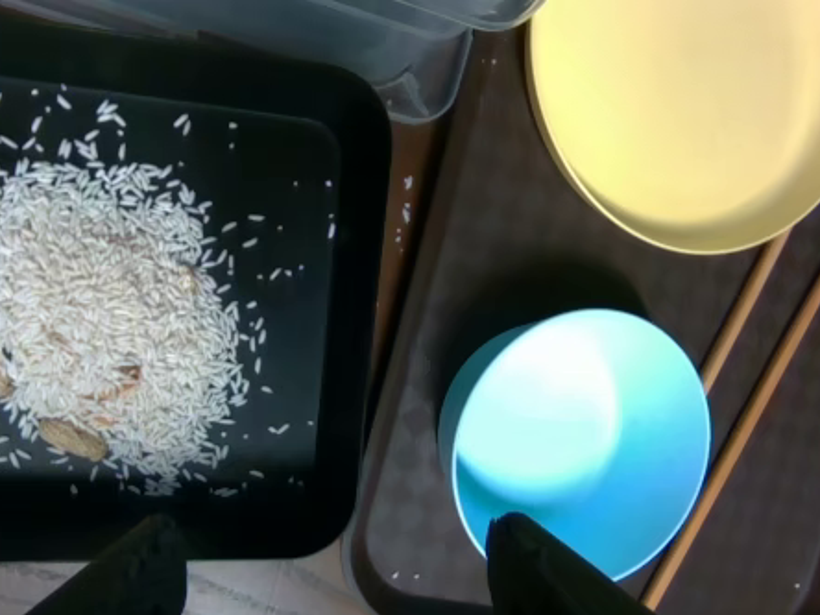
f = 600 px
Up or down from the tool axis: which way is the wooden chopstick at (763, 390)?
Move the gripper down.
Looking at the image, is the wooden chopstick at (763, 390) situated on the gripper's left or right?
Easy: right.
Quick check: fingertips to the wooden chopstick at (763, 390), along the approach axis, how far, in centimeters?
That'd be 20.1 cm.
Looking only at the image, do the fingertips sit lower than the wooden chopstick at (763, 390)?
Yes.
